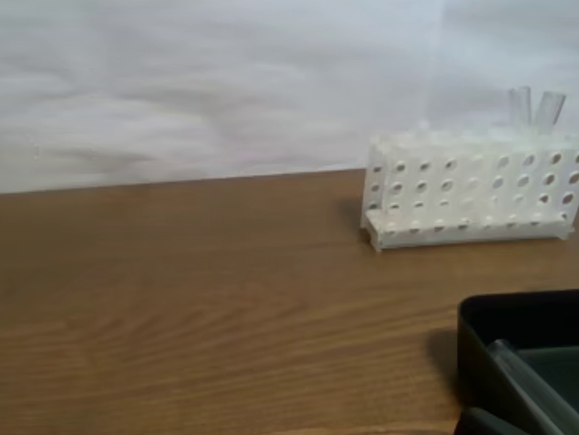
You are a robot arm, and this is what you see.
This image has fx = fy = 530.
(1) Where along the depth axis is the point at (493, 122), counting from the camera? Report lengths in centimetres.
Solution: 68.5 centimetres
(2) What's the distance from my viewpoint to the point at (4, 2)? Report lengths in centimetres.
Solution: 50.2 centimetres
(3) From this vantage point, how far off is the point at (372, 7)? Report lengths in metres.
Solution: 0.589 metres
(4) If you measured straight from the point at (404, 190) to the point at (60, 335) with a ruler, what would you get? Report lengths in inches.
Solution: 12.2 inches
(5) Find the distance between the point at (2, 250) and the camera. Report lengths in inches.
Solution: 18.6 inches
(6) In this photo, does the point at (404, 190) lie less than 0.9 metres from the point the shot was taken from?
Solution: Yes
